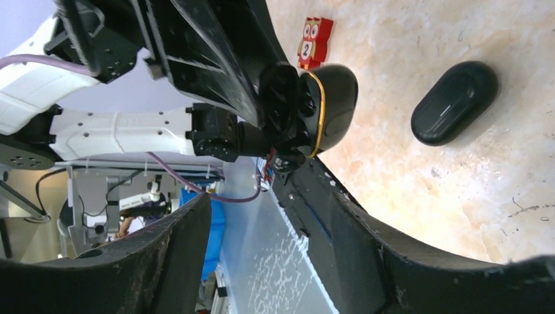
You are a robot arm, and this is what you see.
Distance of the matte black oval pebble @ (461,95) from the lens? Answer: Approximately 0.188 metres
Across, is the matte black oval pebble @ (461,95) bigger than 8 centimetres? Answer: No
